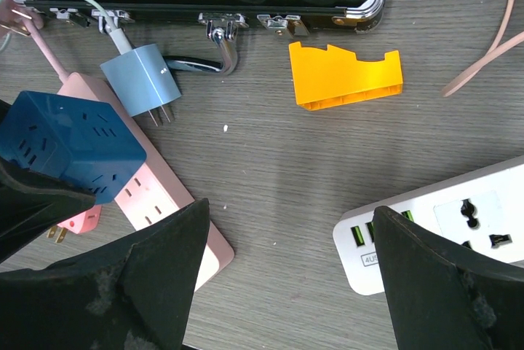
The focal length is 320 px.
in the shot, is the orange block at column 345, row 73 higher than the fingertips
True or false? True
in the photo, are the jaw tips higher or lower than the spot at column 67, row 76 Lower
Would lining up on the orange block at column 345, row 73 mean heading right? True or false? True
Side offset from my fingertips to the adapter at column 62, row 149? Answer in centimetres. Left 13.4 centimetres
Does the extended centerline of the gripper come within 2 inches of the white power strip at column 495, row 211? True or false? False
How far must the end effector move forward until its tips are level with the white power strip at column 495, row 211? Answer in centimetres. 1.0 centimetres
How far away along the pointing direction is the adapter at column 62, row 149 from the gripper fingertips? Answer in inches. 1.8 inches
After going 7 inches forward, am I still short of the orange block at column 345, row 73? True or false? False
